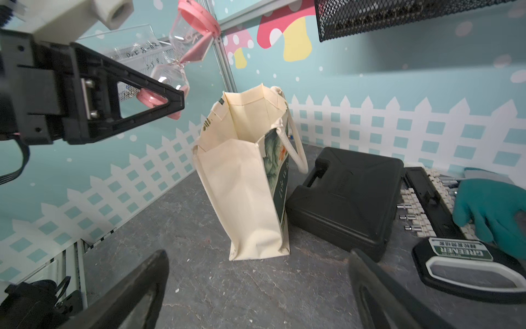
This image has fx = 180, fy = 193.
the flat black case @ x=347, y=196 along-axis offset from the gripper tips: 24.7 centimeters
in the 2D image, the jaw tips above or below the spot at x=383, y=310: above
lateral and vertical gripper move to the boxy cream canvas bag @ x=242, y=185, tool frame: left: 3.1 centimeters and down: 9.3 centimeters
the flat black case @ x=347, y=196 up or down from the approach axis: down
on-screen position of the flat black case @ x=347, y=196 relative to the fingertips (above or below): above
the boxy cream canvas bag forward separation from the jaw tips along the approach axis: 20.5 centimeters
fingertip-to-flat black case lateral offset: right: 18.1 centimeters
